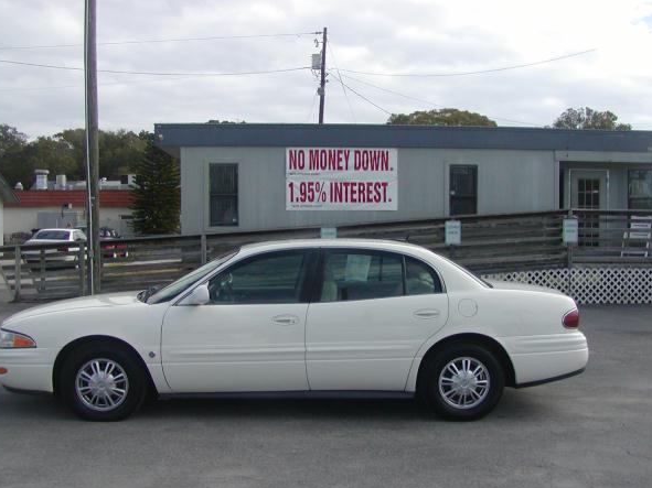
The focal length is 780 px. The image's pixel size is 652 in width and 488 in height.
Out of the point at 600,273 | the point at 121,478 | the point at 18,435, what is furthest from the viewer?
the point at 600,273

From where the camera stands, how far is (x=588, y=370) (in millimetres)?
8657

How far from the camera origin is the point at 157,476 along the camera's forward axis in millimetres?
5158

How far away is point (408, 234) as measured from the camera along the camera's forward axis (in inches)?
564

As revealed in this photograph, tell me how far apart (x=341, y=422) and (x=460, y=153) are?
10520mm

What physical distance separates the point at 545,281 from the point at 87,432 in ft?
33.2

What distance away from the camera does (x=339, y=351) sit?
6335mm

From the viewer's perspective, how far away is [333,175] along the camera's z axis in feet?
51.6

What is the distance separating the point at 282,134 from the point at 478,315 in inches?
386

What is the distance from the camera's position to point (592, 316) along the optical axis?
12698 mm

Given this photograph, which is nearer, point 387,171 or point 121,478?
point 121,478

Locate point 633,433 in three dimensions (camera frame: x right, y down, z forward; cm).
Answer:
(247, 152, 624)

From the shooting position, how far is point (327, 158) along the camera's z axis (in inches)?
617

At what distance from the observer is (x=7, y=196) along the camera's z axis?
37126 mm

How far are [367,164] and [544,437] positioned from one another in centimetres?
1022

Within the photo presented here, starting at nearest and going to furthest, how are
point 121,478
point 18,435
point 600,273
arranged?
1. point 121,478
2. point 18,435
3. point 600,273

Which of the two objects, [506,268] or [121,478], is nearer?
[121,478]

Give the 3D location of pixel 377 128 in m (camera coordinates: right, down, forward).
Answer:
(1.05, -2.34, 15.64)

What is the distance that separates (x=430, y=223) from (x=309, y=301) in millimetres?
8258

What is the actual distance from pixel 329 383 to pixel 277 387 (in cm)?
43

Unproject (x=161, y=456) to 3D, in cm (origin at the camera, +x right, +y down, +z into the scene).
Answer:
(-118, 153, 557)

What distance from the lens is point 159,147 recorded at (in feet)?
51.3
